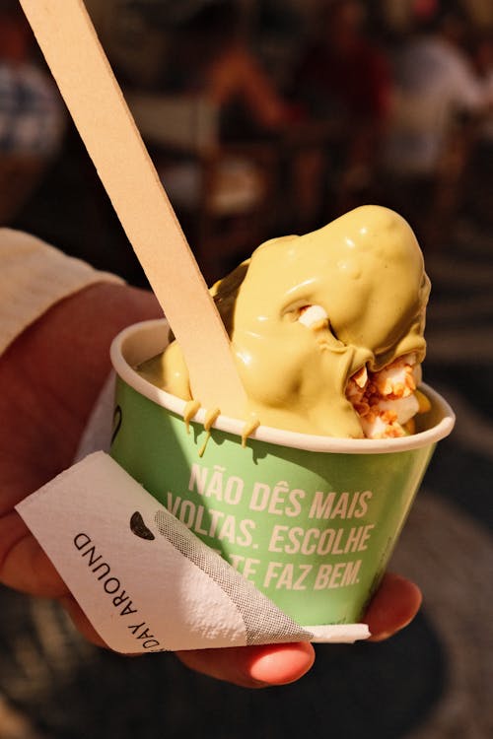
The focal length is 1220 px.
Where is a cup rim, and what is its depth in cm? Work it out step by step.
Location: (263, 434)
Edge pixels: (112, 360), (435, 442)
Apparent size = √((435 - 112)² + (442 - 360)²) = 333 px
Real size ≈ 8.8 cm
Distance = focal length × real size / apparent size = 1220 × 8.8 / 333 = 32.2 cm
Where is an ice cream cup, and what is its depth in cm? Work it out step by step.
Location: (274, 489)
Edge pixels: (114, 412), (392, 548)
Apparent size = √((392 - 114)² + (548 - 412)²) = 309 px
Real size ≈ 8.2 cm
Distance = focal length × real size / apparent size = 1220 × 8.2 / 309 = 32.4 cm
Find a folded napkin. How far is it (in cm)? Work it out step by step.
Location: (150, 570)
Edge pixels: (26, 499), (363, 638)
Apparent size = √((363 - 26)² + (638 - 499)²) = 365 px
Real size ≈ 9.7 cm
Distance = focal length × real size / apparent size = 1220 × 9.7 / 365 = 32.4 cm
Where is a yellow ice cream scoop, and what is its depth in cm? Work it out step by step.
Location: (318, 319)
Edge pixels: (182, 396), (417, 242)
Apparent size = √((417 - 182)² + (396 - 242)²) = 281 px
Real size ≈ 7.5 cm
Distance = focal length × real size / apparent size = 1220 × 7.5 / 281 = 32.6 cm
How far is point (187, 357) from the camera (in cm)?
32.1
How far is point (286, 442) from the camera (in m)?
0.310
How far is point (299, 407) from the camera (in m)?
0.322
